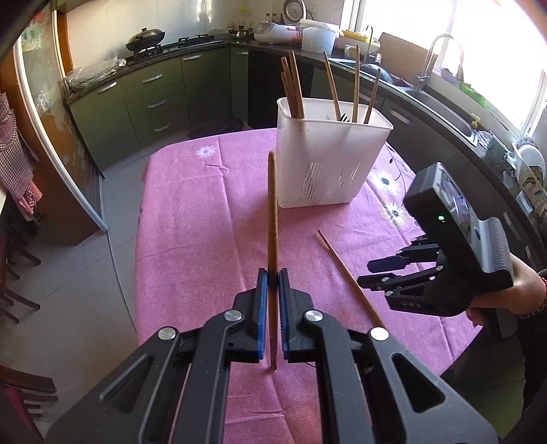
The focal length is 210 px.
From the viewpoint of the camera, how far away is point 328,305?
0.24 metres

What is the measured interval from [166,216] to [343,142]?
278 millimetres

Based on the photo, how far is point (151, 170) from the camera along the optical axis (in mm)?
366

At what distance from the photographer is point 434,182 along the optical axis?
0.11 meters

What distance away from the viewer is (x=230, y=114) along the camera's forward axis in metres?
1.72

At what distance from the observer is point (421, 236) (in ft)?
0.70

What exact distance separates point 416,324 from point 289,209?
0.27 metres

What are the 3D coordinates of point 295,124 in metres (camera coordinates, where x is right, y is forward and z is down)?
(0.024, 0.199, -0.102)

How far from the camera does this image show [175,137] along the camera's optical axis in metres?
1.55

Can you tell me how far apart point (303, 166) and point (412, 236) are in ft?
0.79

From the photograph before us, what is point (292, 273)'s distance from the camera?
0.884ft

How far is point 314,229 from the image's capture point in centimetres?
31.0

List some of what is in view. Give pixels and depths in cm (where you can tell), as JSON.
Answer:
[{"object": "thin wooden chopstick", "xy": [272, 218], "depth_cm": 13.5}, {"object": "pink floral-clothed counter", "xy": [191, 222], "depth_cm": 30.3}, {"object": "slotted white plastic utensil basket", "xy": [328, 160], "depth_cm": 24.9}, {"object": "window", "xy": [495, 58]}]

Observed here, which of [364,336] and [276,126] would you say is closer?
[364,336]

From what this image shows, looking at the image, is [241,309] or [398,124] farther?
[398,124]

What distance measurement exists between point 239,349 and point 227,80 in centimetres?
185.3

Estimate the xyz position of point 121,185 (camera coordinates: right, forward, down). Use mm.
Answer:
(-1132, 1282, -286)

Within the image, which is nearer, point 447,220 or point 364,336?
point 364,336
